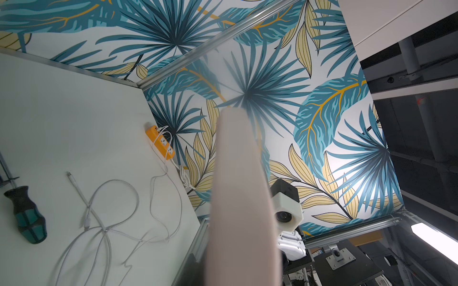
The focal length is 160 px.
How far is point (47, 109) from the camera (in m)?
0.387
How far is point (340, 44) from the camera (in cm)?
67.5
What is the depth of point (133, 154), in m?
0.586
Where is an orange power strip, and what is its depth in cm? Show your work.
Pixel: (163, 145)
Edge pixels: (149, 128), (172, 157)
Apparent span = sqrt((172 - 149)**2 + (157 - 128)**2) = 37 px
Physical span ~ 15.8 cm
Depth = focal length * physical span / apparent span = 160 * 15.8 / 37 = 68.3 cm
